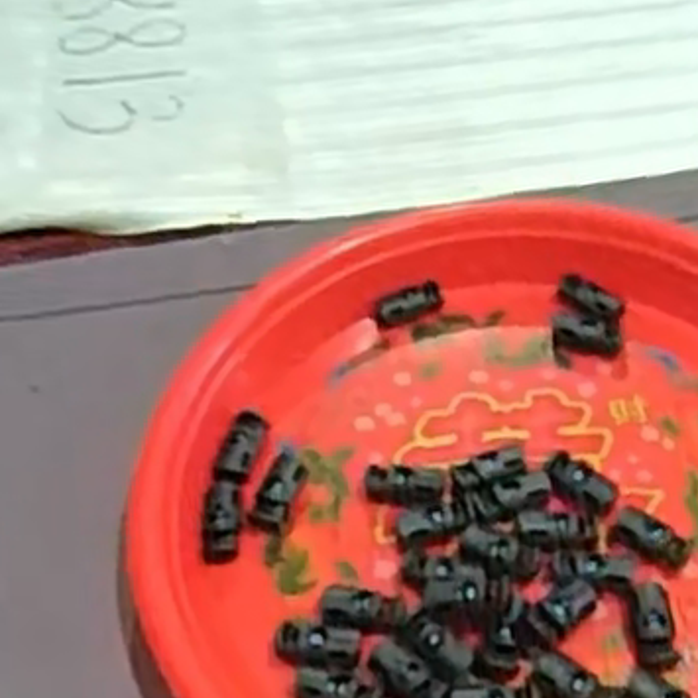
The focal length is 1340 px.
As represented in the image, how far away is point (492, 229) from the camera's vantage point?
1.717ft

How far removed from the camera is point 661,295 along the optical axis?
510 millimetres

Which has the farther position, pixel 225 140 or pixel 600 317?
pixel 225 140

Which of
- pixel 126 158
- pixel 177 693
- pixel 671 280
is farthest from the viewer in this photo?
pixel 126 158

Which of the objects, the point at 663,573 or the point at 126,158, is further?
the point at 126,158

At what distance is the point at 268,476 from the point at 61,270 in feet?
0.468

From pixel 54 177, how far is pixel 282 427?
17.7 cm

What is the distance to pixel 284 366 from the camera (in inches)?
19.75

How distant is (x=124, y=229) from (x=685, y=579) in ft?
0.908

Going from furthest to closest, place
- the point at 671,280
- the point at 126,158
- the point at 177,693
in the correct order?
the point at 126,158
the point at 671,280
the point at 177,693

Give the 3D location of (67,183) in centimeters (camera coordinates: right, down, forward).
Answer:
(-12.0, -7.1, 59.0)

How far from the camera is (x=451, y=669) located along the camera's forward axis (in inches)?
16.57

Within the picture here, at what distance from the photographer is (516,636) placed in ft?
1.397

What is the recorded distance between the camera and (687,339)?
0.505 metres

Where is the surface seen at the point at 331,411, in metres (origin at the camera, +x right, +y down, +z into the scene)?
(-0.006, 0.023, 0.498)

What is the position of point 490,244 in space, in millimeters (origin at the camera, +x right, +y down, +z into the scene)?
(56, -41, 525)

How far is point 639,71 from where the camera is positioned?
62.7 cm

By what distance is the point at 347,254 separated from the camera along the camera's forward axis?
0.520 meters

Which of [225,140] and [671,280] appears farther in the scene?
[225,140]

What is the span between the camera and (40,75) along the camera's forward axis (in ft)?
2.136

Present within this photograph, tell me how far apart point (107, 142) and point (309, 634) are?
27.7cm

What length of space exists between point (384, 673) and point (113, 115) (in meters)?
0.318

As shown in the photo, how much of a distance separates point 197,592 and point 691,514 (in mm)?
172
